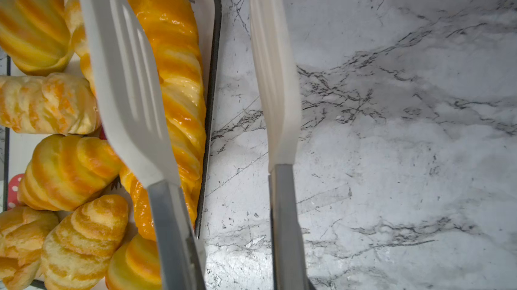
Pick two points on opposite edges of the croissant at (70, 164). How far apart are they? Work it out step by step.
Actual size ≈ 7.6 cm
Edge pixels: (66, 210), (74, 135)
Apparent size = √((74 − 66)² + (210 − 135)²) = 75 px
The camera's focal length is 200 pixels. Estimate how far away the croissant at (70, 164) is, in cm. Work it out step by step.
Distance = focal length × actual size ÷ apparent size = 200 × 7.6 ÷ 75 = 20.3 cm
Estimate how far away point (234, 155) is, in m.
0.218
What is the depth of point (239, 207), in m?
0.220
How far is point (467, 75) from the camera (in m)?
0.176
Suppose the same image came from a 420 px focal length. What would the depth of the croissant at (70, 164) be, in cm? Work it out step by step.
Distance = focal length × actual size ÷ apparent size = 420 × 7.6 ÷ 75 = 42.6 cm
